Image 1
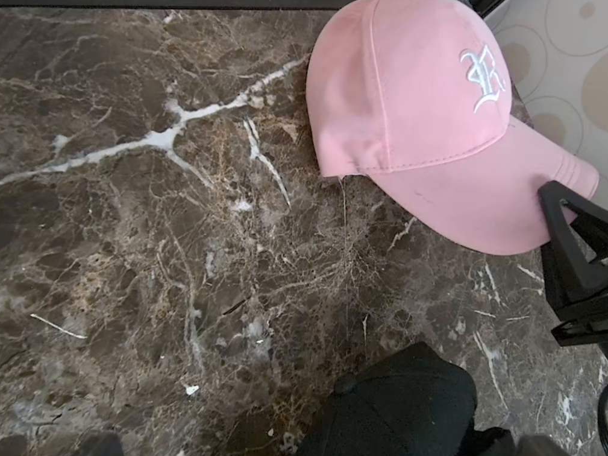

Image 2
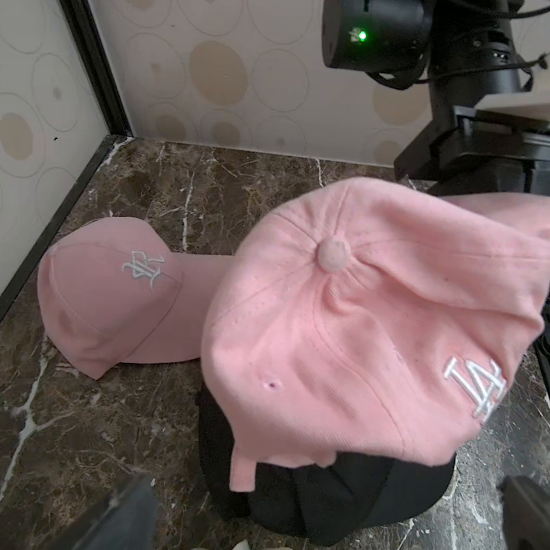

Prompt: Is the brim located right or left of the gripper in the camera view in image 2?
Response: left

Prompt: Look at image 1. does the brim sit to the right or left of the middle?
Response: right

